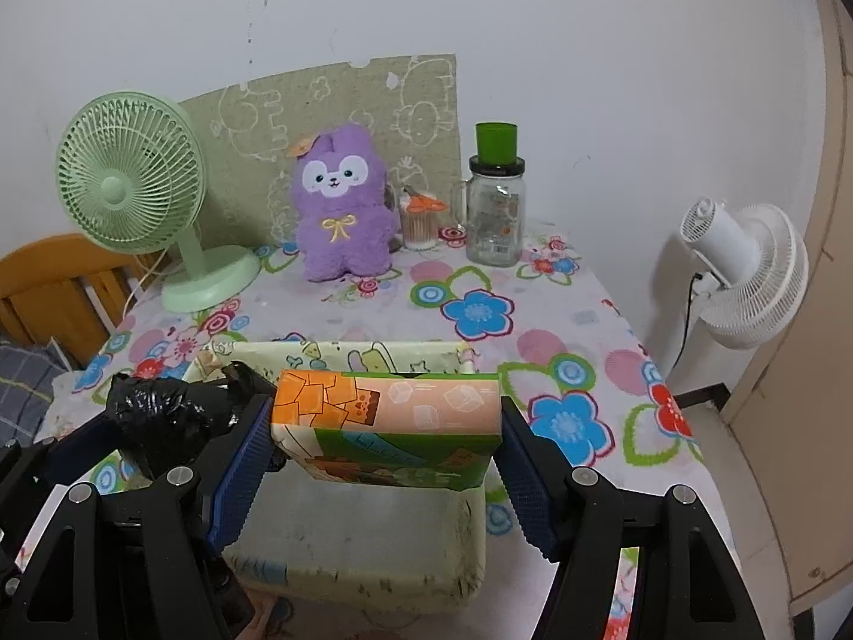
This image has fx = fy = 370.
Query: Using a heat-style depth colormap where near is light and far is dark, would the green desk fan or the purple plush be the lighter patch? Answer the purple plush or the green desk fan.
Result: the green desk fan
Query: Is the strip of image to the left of the green desk fan wider than the strip to its right?
Result: no
Query: If only the right half of the picture were kept, would the green desk fan be cropped out?
Result: yes
Query: Suppose a lens blur is added that grows stronger with distance from the camera. Which of the green desk fan or the purple plush would be less blurred?
Result: the green desk fan
